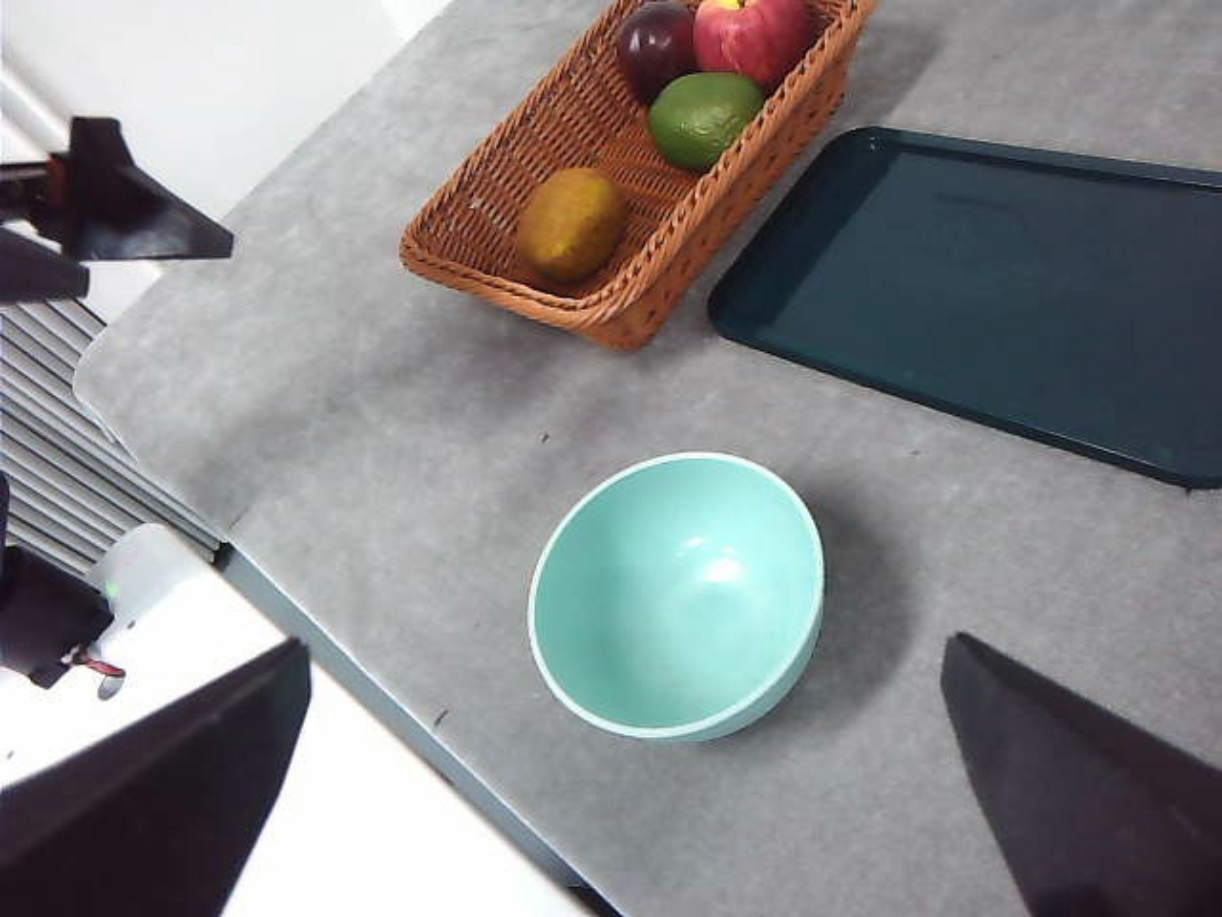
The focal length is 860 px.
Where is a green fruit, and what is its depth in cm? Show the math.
Location: (707, 121)
Opposite edges: (663, 153), (737, 74)
Size in pixels = sqrt((737 - 663)**2 + (153 - 74)**2) = 108 px
Actual size ~ 6.1 cm
Depth = focal length * actual size / size in pixels = 860 * 6.1 / 108 = 48.6 cm
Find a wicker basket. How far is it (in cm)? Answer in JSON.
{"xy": [631, 285], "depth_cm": 42.6}
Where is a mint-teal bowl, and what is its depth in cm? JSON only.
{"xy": [676, 597], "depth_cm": 38.8}
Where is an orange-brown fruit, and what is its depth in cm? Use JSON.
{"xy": [568, 224], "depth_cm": 48.5}
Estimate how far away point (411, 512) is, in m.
0.485
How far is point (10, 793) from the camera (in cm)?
8.1
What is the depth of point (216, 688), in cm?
10.4
